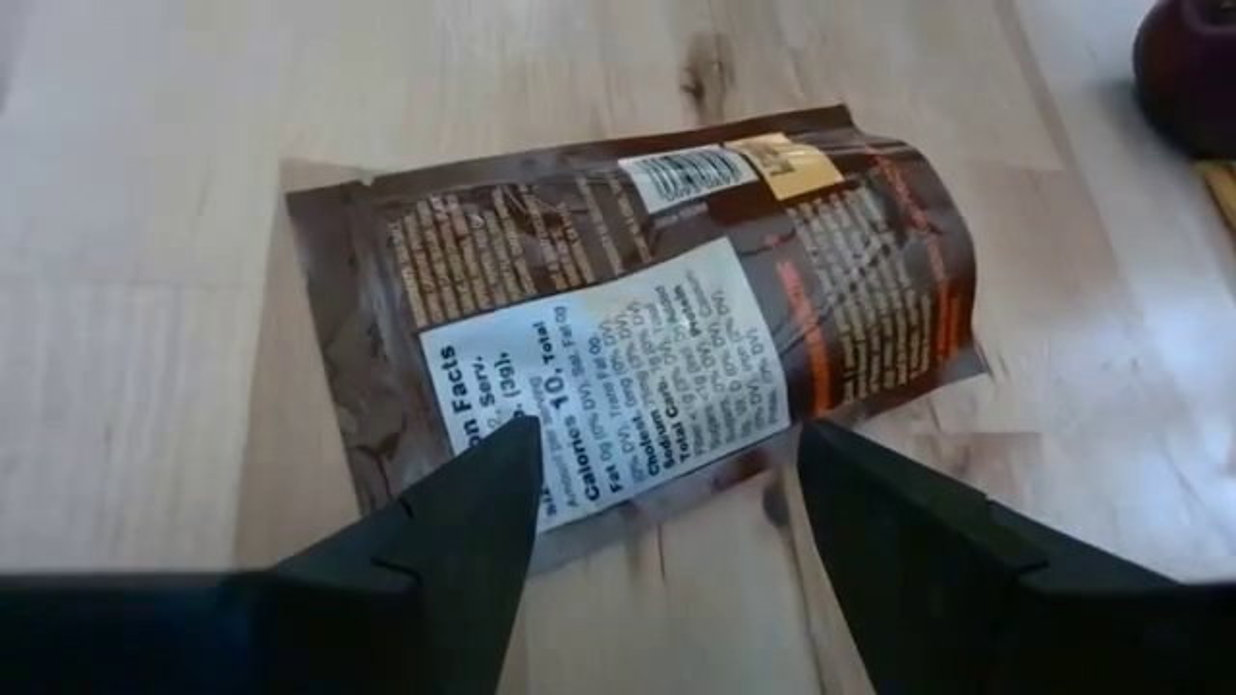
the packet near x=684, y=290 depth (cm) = 12
